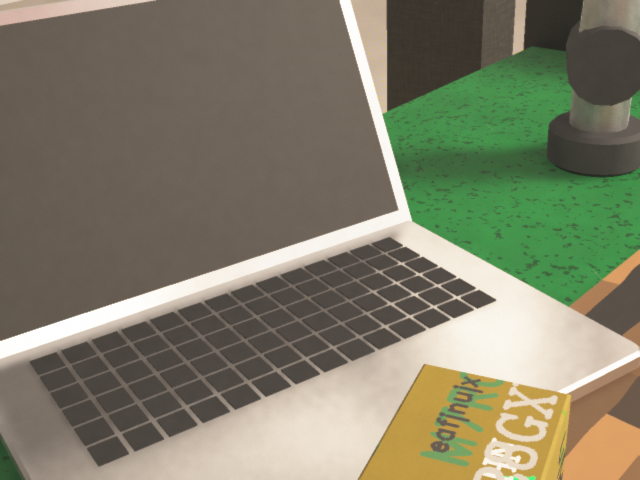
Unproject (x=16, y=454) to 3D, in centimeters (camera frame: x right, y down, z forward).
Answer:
(-15.3, 10.8, 45.1)

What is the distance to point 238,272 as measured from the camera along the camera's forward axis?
605 millimetres

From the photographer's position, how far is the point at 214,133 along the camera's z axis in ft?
1.980

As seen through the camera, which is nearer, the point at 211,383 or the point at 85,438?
the point at 85,438

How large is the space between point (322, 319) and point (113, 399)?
0.136 meters

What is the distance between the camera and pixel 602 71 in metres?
0.729

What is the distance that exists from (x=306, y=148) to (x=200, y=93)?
0.281ft

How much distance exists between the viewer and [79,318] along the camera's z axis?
553 millimetres

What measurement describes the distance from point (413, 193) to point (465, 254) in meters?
0.140

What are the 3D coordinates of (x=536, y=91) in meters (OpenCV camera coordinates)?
(0.237, -0.162, 0.981)

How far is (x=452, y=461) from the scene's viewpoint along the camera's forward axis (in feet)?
0.643

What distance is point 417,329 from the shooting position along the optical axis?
537mm

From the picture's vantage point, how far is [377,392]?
48.5 cm

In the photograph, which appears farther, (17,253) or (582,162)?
(582,162)

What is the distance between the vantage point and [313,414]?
47.0 centimetres

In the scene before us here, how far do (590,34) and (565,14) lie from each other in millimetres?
408
